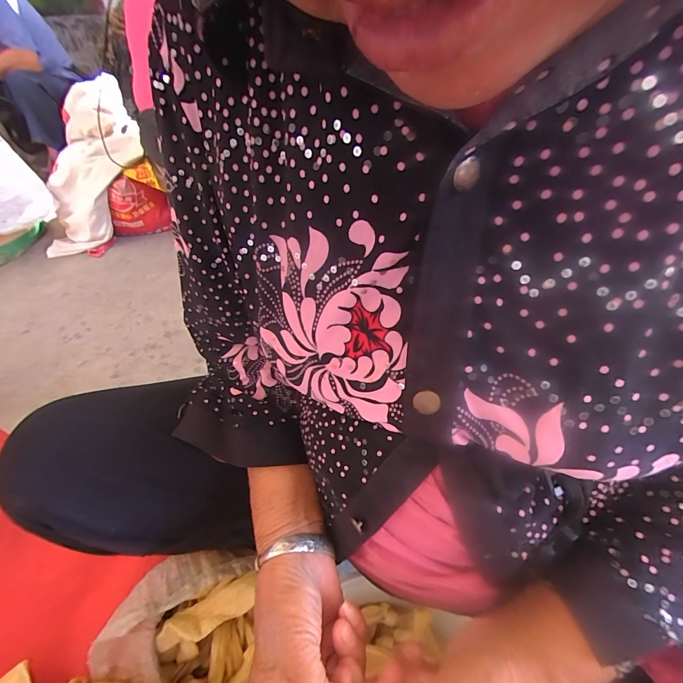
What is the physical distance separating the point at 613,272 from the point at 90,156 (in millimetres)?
1507

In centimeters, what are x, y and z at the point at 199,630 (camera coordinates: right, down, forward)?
(-14.4, 29.3, 33.7)

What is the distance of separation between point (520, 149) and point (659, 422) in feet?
0.416

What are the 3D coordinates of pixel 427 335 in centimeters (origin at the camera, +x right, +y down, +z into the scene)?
(3.8, -0.3, 14.9)

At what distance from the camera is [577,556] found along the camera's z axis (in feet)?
0.656

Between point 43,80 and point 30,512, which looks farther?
point 43,80

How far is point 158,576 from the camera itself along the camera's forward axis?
0.346 m

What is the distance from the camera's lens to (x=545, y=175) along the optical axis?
12.1 cm

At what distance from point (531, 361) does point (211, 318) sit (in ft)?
0.761

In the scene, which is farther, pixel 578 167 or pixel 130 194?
pixel 130 194

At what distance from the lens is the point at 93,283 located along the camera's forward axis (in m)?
1.097

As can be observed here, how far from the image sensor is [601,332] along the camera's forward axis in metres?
0.130

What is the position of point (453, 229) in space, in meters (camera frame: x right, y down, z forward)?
(0.045, -0.045, 0.133)

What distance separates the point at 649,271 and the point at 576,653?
193mm

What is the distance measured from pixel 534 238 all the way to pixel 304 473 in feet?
0.764

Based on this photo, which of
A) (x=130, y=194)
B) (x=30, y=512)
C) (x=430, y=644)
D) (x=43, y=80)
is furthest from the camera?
(x=43, y=80)

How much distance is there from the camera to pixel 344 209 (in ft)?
0.497

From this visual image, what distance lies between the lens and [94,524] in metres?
0.258

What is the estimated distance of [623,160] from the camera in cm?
11.1

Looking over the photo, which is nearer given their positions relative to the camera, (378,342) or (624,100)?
(624,100)

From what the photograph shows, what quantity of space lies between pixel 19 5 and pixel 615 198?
83.41 inches

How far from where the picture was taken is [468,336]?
0.476 feet

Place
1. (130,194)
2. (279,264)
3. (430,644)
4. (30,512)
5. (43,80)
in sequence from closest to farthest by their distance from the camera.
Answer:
1. (279,264)
2. (30,512)
3. (430,644)
4. (130,194)
5. (43,80)
